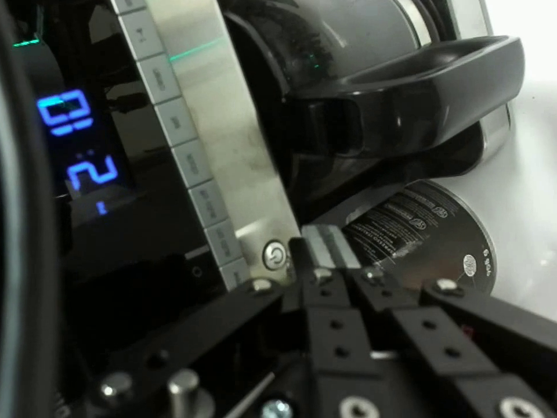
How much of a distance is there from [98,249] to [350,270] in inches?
3.40

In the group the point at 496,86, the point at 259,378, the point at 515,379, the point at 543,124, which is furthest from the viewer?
the point at 543,124

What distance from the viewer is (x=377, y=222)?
33.6 cm

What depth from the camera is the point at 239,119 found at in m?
0.180

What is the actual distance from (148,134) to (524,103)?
292 millimetres

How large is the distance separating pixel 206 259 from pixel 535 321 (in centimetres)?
11.1

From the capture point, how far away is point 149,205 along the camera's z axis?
0.155m

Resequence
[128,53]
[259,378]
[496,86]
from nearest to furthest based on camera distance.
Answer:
[259,378] → [128,53] → [496,86]

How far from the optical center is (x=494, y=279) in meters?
0.368

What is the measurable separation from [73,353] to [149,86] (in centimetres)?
9.8

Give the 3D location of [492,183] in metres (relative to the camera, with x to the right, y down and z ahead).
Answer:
(0.175, -0.021, 0.365)

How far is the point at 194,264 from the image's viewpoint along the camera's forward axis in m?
0.168

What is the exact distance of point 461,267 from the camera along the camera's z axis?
1.119 ft

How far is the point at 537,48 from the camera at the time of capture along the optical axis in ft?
1.022

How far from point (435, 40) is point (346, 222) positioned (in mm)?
138

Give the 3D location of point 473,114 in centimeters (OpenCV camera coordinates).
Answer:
(9.1, -4.5, 20.9)

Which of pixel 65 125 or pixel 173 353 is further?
pixel 65 125

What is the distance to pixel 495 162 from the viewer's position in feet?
1.169

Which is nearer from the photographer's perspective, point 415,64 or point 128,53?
point 128,53

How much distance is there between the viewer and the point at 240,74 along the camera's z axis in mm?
180

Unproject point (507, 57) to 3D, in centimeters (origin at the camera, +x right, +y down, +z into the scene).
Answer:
(11.6, -7.7, 22.7)

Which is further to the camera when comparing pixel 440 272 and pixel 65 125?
pixel 440 272
